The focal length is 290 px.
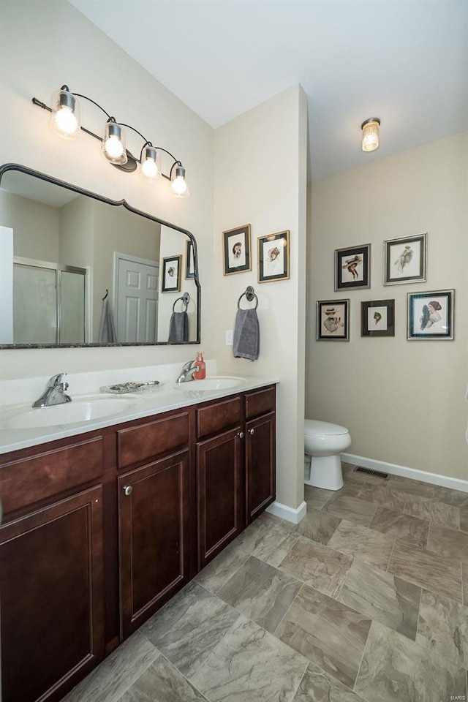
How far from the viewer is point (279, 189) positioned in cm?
190

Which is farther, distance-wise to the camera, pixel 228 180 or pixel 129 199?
pixel 228 180

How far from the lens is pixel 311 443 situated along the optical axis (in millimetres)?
2227

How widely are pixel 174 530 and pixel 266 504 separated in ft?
2.64

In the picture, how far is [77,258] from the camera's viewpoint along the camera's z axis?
1.43 m

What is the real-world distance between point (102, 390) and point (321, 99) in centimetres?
233

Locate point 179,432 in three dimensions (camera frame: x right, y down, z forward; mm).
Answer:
(-233, 348, 1242)

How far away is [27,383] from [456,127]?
330 centimetres

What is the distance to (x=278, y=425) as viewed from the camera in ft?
6.38

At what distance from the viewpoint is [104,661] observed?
1.08 m

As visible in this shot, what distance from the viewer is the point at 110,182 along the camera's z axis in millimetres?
1582

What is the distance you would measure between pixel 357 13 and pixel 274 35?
0.42 m

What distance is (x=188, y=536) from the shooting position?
4.26ft

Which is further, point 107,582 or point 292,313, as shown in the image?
point 292,313

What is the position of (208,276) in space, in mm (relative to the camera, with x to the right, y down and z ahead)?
(-198, -572, 2219)

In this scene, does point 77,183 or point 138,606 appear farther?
point 77,183

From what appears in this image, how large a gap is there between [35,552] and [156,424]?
0.50 m

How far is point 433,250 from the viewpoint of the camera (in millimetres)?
2354

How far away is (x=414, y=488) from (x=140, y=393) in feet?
7.50

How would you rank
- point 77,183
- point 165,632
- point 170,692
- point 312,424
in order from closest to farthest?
point 170,692
point 165,632
point 77,183
point 312,424

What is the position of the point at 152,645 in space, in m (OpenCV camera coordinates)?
(-0.32, 1.15, 1.13)

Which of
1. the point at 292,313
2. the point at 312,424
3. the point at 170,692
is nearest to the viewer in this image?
the point at 170,692

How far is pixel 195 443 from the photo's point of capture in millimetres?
1329
